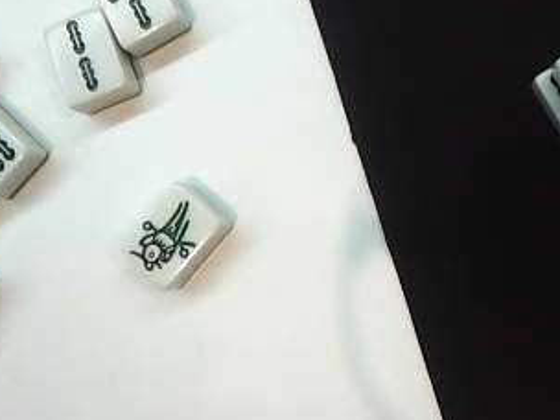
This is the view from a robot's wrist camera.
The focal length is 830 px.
Estimate the true distance between the spot at x=56, y=275 and the spot at x=216, y=70. Use mm. Approx. 132 mm
What's the depth of the spot at x=490, y=168 in this frame in mm? Approx. 386 mm
The spot at x=490, y=168 is how far from the spot at x=63, y=380 in mm? Approx. 235 mm
Compute the norm of the vector from the spot at x=186, y=159 to the spot at x=233, y=23. Use mm. Approx. 73 mm
Depth to the spot at x=428, y=291, please. Use mm. Approx. 391 mm
Estimate depth: the spot at x=63, y=380. Use mm. Approx. 429 mm
Compute the depth of the spot at x=56, y=275 in camera coordinates. Use mm. Approx. 433 mm
